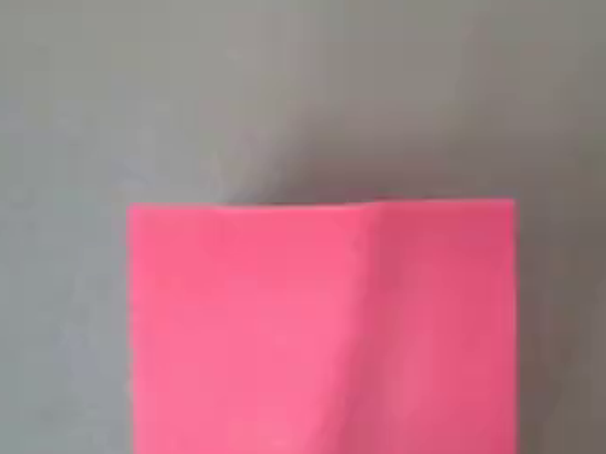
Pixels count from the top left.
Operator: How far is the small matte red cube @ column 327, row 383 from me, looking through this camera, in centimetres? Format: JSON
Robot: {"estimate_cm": 10.3}
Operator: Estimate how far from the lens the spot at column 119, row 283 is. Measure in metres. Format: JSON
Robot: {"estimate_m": 0.175}
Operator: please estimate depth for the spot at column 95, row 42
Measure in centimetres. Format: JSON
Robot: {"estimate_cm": 17.7}
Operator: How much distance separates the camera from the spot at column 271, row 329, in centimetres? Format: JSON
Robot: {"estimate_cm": 10.4}
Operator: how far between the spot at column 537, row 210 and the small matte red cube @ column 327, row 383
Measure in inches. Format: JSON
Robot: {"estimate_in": 3.5}
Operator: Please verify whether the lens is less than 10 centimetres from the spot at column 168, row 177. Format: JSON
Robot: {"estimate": false}
